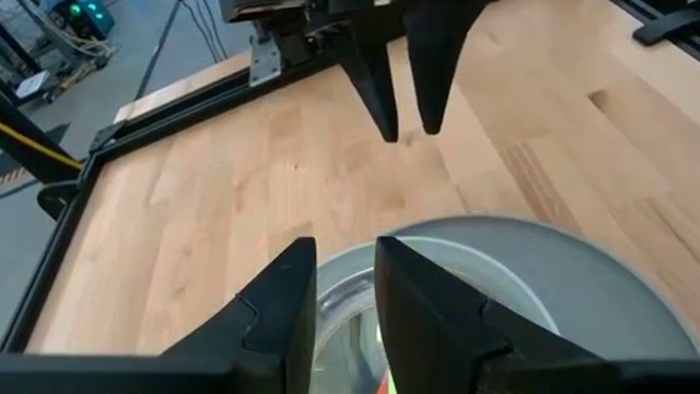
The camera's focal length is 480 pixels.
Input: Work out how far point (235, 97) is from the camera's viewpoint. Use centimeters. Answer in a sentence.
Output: The distance between the lens and point (235, 97) is 68.2 centimeters.
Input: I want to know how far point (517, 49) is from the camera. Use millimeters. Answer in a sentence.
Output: Relative to the camera, point (517, 49) sits at a depth of 542 millimeters.
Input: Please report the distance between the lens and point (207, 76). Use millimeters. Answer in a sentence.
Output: Point (207, 76) sits 800 millimeters from the camera.
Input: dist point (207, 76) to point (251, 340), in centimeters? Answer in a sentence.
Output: In the real scene, point (207, 76) and point (251, 340) are separated by 81.0 centimeters, point to point.
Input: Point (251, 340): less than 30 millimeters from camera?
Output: No.
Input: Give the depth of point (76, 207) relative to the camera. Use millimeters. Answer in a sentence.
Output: The depth of point (76, 207) is 645 millimeters.
